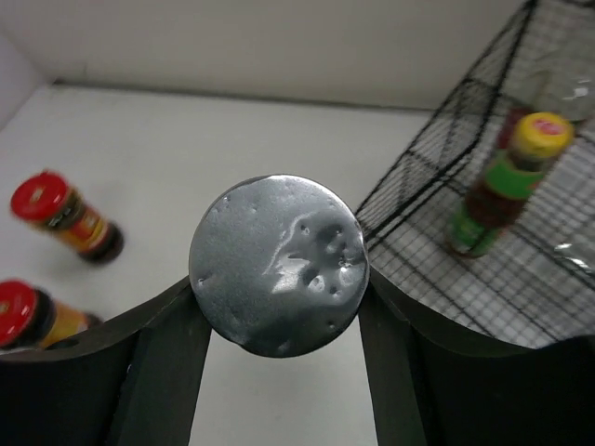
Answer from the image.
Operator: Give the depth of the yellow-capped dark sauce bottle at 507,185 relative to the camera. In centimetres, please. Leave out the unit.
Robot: 29.0
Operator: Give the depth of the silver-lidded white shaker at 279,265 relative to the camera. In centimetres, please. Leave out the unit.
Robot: 11.4
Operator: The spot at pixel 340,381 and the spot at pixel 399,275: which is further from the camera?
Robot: spot at pixel 399,275
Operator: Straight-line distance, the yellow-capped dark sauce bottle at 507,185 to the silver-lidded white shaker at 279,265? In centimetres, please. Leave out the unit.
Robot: 25.0
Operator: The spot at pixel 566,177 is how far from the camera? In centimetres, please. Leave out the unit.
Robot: 48.2
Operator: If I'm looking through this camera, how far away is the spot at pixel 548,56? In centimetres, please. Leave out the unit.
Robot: 29.0
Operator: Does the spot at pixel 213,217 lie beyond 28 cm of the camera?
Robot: No
